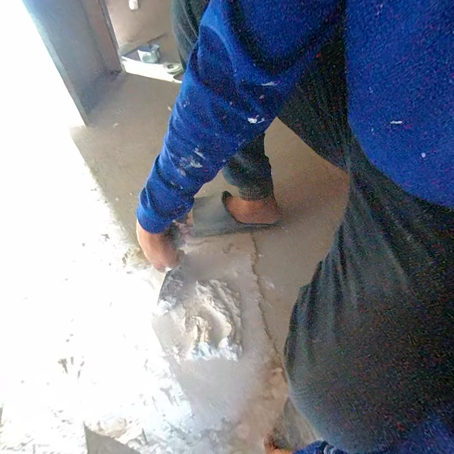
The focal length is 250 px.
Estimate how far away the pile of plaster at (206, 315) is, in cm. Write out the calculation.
Edges: (206, 280), (206, 359)
Physical size ~ 17.1 cm
Size in the image = 359 - 280 = 79 px
Depth = focal length * physical size / size in the image = 250 * 17.1 / 79 = 54.1 cm
